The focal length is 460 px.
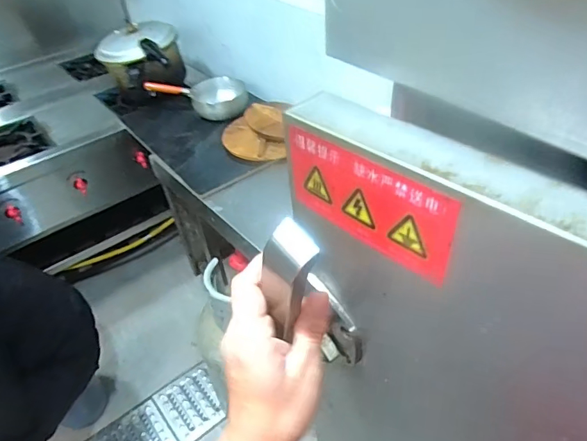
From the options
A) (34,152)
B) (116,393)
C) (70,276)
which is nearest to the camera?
(34,152)

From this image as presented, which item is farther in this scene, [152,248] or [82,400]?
[152,248]

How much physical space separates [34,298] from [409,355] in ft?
3.416

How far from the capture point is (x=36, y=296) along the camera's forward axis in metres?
1.203

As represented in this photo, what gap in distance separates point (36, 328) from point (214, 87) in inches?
36.48

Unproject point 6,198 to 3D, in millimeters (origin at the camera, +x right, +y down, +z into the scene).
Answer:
(-936, -71, 1523)

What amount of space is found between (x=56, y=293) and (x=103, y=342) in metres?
0.431

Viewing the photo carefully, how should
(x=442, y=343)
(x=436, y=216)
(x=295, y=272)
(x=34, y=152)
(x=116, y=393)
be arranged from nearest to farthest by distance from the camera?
1. (x=436, y=216)
2. (x=295, y=272)
3. (x=442, y=343)
4. (x=34, y=152)
5. (x=116, y=393)

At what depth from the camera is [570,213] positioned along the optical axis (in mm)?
195

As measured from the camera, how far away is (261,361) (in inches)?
11.44

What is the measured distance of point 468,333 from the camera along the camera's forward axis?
128.3 centimetres

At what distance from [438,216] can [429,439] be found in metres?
1.284

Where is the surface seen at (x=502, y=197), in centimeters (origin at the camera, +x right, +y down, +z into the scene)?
(9.5, -1.0, 20.7)

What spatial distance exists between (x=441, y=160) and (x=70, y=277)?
2206 mm

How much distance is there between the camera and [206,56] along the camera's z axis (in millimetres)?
1879

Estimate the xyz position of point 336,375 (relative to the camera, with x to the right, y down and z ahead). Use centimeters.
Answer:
(13.2, 47.1, 138.3)

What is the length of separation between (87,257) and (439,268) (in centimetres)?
200.5

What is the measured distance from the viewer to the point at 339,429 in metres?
1.383

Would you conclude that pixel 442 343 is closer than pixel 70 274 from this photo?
Yes

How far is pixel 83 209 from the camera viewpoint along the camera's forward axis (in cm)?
180.2

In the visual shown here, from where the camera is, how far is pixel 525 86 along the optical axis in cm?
20.8

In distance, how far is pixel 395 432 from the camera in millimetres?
1339
